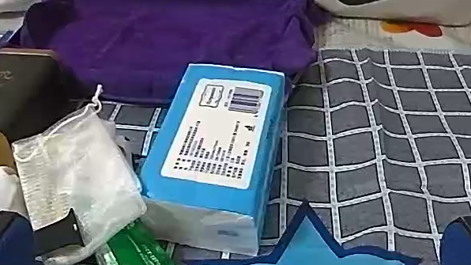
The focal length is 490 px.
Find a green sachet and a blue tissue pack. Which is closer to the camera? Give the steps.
Green sachet: pixel (137, 264), depth ≈ 31.2 cm
Blue tissue pack: pixel (216, 154), depth ≈ 35.5 cm
Depths: 31.2 < 35.5
Closer to the camera: green sachet
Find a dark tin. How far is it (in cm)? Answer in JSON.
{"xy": [7, 106], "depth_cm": 39.5}
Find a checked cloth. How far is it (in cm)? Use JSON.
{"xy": [449, 141], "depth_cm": 42.8}
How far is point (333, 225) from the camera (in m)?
0.37
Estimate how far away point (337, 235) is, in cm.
35.8
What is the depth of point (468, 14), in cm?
60.1
